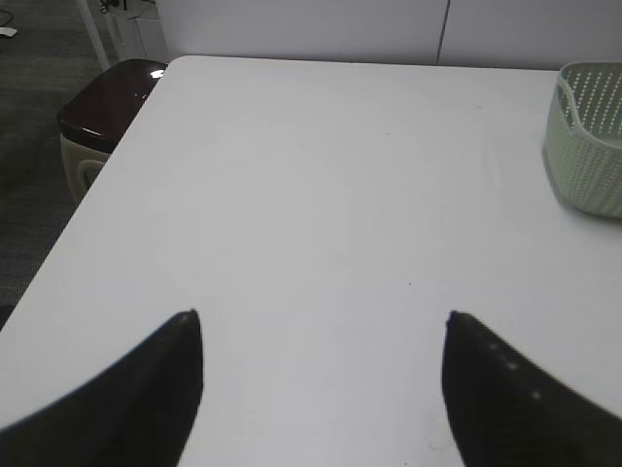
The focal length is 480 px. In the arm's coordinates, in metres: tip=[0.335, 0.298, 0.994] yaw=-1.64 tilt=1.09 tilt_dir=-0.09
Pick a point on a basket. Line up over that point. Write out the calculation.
Basket: pixel (587, 135)
Spot straight below the gripper: below the picture
Gap right in the picture ≈ 0.236 m
Gap up in the picture ≈ 0.269 m
Picture right, in the arm's axes = (cos(yaw), sin(yaw)) = (cos(-1.64), sin(-1.64)) = (-0.069, -0.998)
Picture up, in the arm's axes = (-sin(yaw), cos(yaw)) = (0.998, -0.069)
Move = gap right × picture right + gap up × picture up = 0.236 × (-0.069, -0.998) + 0.269 × (0.998, -0.069) = (0.252, -0.254) m
Target = tip + move = (0.335, 0.298) + (0.252, -0.254) = (0.587, 0.044) m
Distance to move = √(0.252² + (-0.254)²) = 0.358 m
Lined up before the move (within 0.02 m)? 0.358 ≥ 0.02, so no
